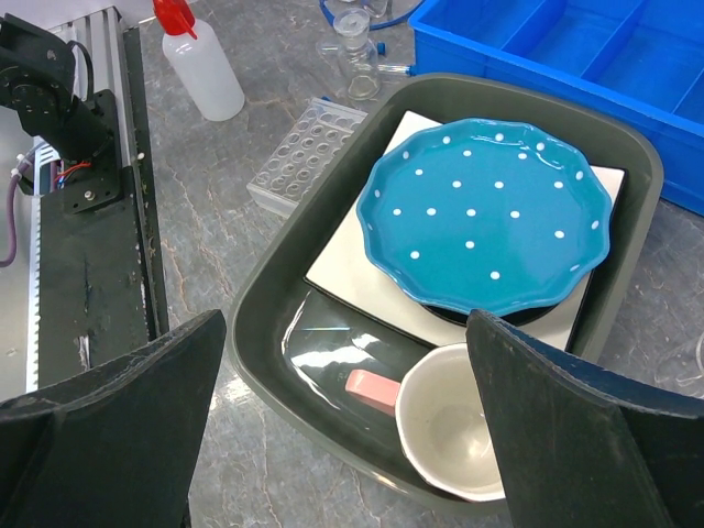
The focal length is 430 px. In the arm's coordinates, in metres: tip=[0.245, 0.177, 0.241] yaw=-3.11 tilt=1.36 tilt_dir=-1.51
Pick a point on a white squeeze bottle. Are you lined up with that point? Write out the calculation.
White squeeze bottle: pixel (191, 48)
Where the gripper would land if lowered vertically: (374, 397)
Error right in the image ≈ -0.180 m
Error up in the image ≈ 0.361 m
Image right, in the arm's axes = (cos(yaw), sin(yaw)) = (cos(-3.11), sin(-3.11)) = (-1.000, -0.032)
Image up, in the arm's axes = (-sin(yaw), cos(yaw)) = (0.032, -1.000)
Move = error right × image right + error up × image up = -0.180 × (-1.000, -0.032) + 0.361 × (0.032, -1.000) = (0.192, -0.355) m
Goal = tip + move = (0.245, 0.177) + (0.192, -0.355) = (0.437, -0.178) m
Length of the move = √(0.192² + (-0.355)²) = 0.404 m
Lined up (within 0.02 m)? 0.404 ≥ 0.02, so no
